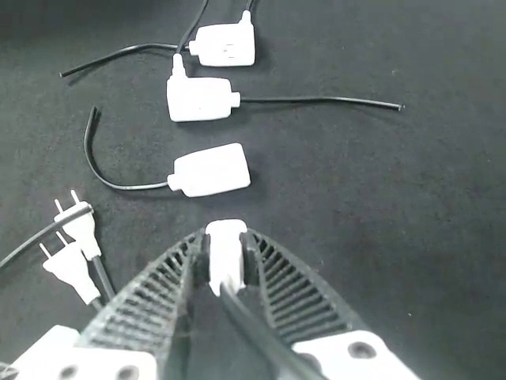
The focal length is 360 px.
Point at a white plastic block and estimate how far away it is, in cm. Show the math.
Location: (225, 262)
Edge pixels: (209, 258), (243, 256)
Apparent span = sqrt((243 - 209)^2 + (258 - 256)^2) = 34 px
Real span: about 1.2 cm
Depth = focal length * real span / apparent span = 360 * 1.2 / 34 = 12.7 cm
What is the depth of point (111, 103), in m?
0.297
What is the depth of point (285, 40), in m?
0.314
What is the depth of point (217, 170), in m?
0.238
